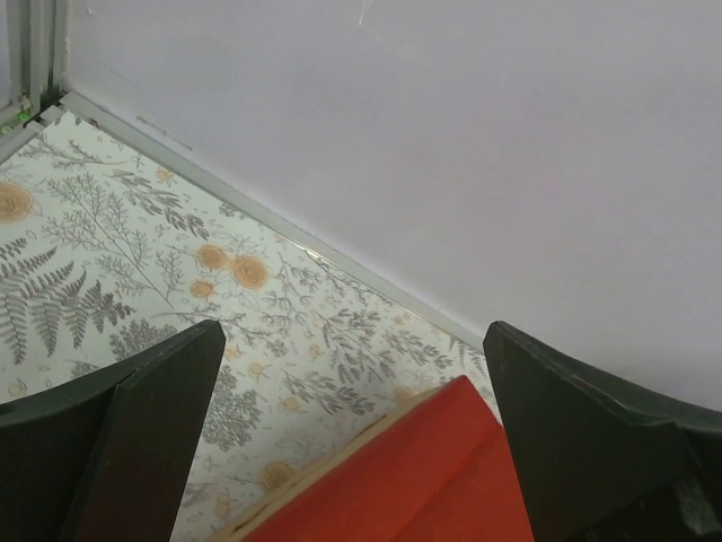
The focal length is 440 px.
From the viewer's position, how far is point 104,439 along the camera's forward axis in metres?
0.08

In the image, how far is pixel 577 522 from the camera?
0.296 feet

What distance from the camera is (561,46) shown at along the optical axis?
0.32 metres

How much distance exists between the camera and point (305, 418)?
420 millimetres

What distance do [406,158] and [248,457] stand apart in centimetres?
30.9

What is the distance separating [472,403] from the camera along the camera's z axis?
0.39 m

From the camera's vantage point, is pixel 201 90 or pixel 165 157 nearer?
pixel 201 90

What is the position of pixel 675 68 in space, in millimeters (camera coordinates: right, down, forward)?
(230, -154, 319)

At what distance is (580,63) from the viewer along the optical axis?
330 mm

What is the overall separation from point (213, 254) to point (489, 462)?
32.2cm

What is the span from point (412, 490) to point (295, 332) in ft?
0.68

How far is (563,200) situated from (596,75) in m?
0.12

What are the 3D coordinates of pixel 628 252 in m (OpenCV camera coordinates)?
(0.279, -0.027, 0.458)

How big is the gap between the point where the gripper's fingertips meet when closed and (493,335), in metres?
0.05

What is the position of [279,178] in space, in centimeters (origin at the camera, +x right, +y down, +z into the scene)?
(-9.2, -10.8, 48.0)

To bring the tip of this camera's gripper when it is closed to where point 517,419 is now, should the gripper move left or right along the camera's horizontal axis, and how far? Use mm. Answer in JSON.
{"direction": "right", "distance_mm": 47}

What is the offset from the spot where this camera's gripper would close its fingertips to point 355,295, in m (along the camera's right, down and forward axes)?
(-0.005, 0.003, 0.379)

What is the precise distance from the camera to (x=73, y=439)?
74mm

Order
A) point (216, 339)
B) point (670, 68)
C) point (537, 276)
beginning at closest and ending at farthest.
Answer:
1. point (216, 339)
2. point (670, 68)
3. point (537, 276)

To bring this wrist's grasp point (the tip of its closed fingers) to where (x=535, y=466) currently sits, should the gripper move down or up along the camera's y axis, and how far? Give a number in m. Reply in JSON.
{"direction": "down", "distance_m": 0.030}

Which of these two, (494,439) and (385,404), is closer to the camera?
(494,439)

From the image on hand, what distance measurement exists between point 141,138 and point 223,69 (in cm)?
13.4

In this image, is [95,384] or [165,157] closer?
[95,384]

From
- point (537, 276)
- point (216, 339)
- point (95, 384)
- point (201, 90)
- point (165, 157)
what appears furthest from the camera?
point (537, 276)

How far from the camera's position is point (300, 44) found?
36.4 centimetres

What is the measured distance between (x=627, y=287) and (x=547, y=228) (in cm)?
13.2

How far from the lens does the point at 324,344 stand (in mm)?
471
